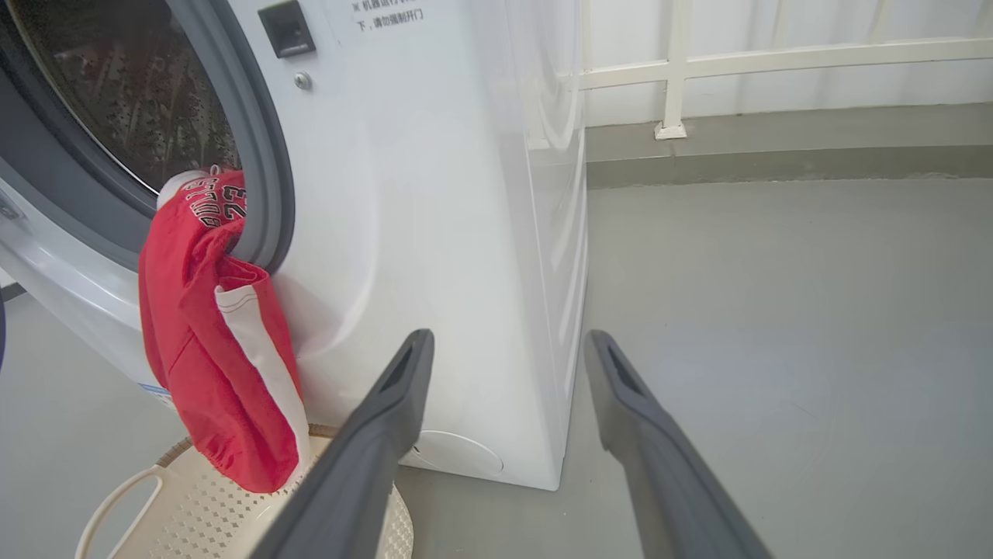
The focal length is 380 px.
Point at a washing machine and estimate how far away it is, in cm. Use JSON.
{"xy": [391, 107], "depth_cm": 16.2}
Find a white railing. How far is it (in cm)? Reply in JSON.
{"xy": [880, 51], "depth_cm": 70.6}
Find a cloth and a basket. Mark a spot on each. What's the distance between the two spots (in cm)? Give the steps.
Cloth: pixel (219, 350), depth ≈ 28.5 cm
Basket: pixel (202, 521), depth ≈ 40.9 cm
Offset in the image plane ≈ 24.4 cm
Depth offset = 40.9 − 28.5 = 12.4 cm
Total distance = √(offset in the image plane² + depth offset²) = √(24.4² + 12.4²) = 27.4 cm
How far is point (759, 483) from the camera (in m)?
0.384
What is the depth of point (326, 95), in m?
0.184
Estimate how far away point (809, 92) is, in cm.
86.1
